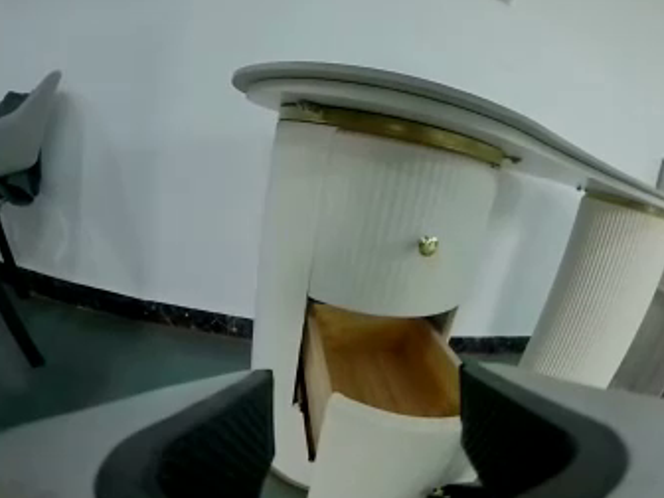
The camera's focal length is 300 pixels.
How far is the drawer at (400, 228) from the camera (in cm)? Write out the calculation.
True span: about 21.7 cm
Endpoints: (383, 314), (417, 146)
Span in pixels = sqrt((417 - 383)^2 + (314 - 146)^2) = 171 px
Depth = focal length * true span / span in pixels = 300 * 21.7 / 171 = 38.1 cm
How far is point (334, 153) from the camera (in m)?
0.351
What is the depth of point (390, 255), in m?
0.362
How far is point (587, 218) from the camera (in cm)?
67.7
